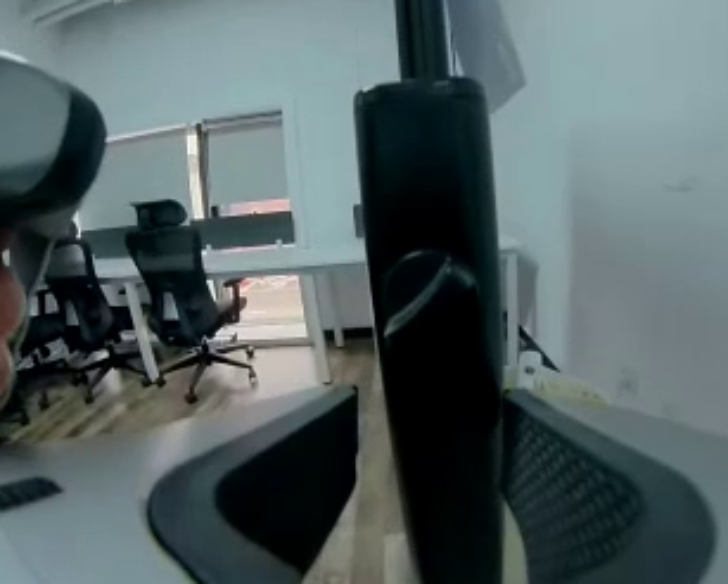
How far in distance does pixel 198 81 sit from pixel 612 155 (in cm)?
277.0

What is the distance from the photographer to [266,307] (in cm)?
311.2

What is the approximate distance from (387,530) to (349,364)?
4.089ft

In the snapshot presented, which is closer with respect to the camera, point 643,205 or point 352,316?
point 643,205

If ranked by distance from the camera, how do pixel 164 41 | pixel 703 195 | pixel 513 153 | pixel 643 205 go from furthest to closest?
1. pixel 164 41
2. pixel 513 153
3. pixel 643 205
4. pixel 703 195

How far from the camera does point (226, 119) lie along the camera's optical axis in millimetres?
2426

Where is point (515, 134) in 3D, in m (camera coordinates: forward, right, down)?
(1.789, 0.865, -0.896)

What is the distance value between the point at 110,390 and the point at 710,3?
3386mm

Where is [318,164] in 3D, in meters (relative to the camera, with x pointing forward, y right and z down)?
(2.389, -0.330, -0.871)

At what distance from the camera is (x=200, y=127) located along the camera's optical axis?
2.491 metres

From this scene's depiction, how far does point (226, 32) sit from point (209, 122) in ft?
2.282

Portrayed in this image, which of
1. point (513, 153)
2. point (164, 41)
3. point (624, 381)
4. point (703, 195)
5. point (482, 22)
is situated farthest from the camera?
point (164, 41)

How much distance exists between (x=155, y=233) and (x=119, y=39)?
1989mm

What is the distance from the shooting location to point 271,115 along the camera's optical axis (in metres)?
2.361

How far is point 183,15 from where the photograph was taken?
2176 millimetres

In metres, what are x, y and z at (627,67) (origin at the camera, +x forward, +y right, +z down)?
(0.774, 0.805, -0.672)

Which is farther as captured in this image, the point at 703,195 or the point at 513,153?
the point at 513,153

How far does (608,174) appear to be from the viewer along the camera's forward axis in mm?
1010

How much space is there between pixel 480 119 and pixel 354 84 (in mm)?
2543

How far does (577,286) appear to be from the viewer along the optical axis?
4.453 ft

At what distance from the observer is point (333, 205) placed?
244.8 cm

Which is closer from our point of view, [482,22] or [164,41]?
[482,22]

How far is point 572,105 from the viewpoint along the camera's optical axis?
3.751 ft
